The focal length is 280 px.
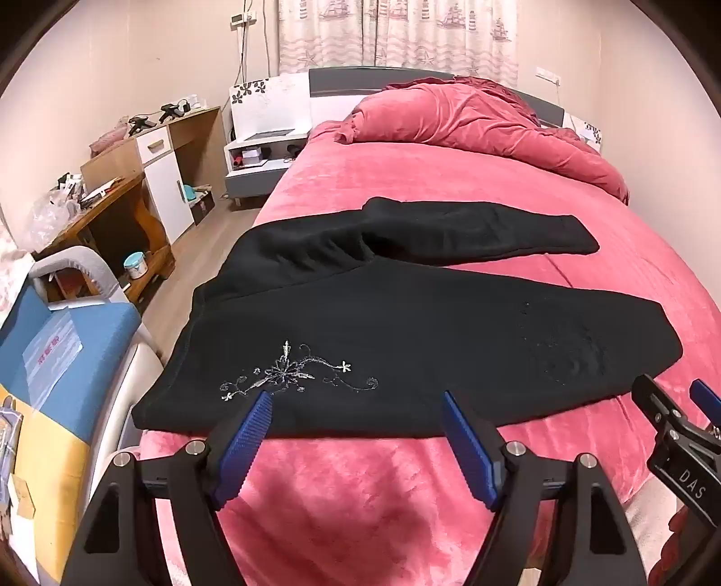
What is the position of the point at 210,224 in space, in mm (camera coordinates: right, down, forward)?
(-894, -556, 1495)

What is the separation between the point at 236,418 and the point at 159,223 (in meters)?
1.342

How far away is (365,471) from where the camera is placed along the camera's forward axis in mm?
204

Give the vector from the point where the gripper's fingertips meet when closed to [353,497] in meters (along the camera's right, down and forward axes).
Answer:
(0.000, 0.110, 0.056)

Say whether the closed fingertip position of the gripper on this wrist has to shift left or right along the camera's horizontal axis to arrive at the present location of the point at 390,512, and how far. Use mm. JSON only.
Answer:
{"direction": "right", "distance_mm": 28}

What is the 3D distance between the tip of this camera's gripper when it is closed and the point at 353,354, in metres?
0.133

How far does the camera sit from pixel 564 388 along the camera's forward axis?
23.3 centimetres

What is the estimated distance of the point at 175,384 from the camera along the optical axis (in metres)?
0.235

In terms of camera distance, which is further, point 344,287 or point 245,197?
point 245,197

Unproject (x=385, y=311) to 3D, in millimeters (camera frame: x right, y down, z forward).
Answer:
(34, -3, 299)

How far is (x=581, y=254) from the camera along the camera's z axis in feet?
1.366

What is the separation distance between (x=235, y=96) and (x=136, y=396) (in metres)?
1.790

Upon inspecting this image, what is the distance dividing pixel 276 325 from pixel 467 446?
0.800 ft

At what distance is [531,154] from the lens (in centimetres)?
88.0

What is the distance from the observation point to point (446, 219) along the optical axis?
37.8 cm

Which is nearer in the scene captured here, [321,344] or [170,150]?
[321,344]

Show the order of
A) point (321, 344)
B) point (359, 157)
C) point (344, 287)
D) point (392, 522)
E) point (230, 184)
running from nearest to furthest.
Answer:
point (392, 522)
point (321, 344)
point (344, 287)
point (359, 157)
point (230, 184)

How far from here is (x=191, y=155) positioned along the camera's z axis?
156.7 centimetres

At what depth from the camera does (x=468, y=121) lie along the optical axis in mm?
877

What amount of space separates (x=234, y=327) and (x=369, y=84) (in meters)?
1.711

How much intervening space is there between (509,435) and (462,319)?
13.7 cm

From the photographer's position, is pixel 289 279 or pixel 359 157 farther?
pixel 359 157

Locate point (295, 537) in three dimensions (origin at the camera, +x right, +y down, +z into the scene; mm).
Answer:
(-46, 171, 160)

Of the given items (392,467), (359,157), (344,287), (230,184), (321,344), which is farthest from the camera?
(230,184)

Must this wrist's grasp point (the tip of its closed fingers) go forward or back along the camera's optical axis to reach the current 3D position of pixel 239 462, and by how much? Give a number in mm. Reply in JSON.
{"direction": "back", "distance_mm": 55}

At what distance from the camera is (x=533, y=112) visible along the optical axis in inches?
48.32

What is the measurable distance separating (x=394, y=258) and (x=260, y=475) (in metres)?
0.288
